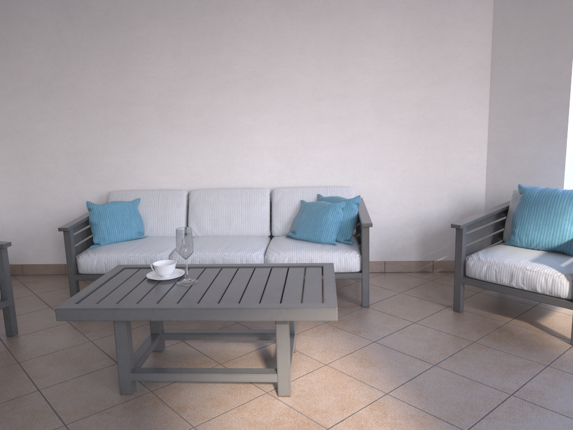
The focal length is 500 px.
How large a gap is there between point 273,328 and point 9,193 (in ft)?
9.07

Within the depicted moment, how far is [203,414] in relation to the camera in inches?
86.7

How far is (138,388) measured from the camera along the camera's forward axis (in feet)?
7.99

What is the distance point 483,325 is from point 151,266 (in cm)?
203

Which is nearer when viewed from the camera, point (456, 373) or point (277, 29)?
point (456, 373)

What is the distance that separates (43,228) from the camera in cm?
434

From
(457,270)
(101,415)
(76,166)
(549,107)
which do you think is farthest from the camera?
(76,166)

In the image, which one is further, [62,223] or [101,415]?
[62,223]

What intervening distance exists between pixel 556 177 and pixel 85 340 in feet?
11.1

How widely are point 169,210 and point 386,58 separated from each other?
82.5 inches

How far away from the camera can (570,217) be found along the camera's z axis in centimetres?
304

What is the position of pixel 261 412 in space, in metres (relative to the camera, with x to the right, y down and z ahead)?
(-0.11, 0.88, 2.20)

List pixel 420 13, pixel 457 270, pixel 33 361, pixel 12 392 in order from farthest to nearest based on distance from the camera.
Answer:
pixel 420 13
pixel 457 270
pixel 33 361
pixel 12 392

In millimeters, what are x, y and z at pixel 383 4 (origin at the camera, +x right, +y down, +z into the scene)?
(744, -1624, 3826)

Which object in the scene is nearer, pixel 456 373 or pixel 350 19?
pixel 456 373

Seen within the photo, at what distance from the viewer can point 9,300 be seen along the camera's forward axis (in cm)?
306

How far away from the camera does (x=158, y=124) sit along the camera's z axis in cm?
411

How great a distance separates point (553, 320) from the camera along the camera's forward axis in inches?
123

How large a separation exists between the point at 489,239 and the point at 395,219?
82 centimetres

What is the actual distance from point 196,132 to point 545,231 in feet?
8.83

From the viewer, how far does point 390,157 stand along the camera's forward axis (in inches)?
159

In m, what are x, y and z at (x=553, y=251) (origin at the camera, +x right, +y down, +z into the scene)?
(1.69, 0.23, 3.13)

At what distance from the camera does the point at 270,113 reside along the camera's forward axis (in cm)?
403
